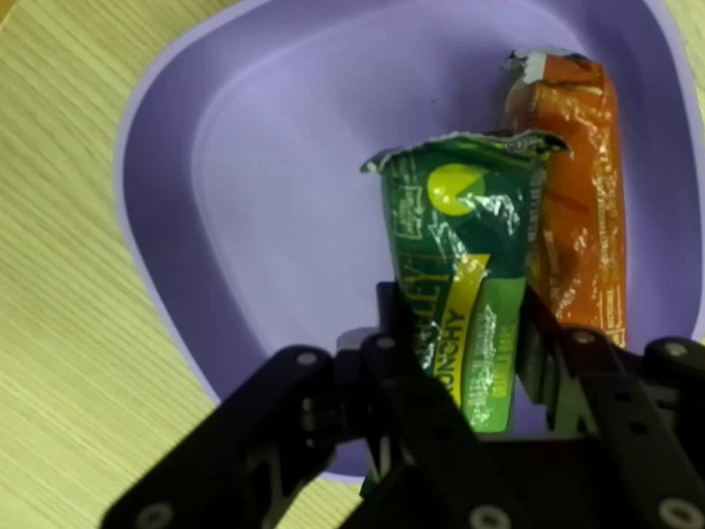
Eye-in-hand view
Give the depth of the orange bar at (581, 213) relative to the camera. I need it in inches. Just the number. 6.3
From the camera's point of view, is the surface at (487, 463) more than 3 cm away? yes
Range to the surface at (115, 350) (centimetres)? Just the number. 24.3
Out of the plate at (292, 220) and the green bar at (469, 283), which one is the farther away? plate
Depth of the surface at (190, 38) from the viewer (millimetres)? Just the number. 154
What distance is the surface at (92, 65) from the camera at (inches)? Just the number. 7.5
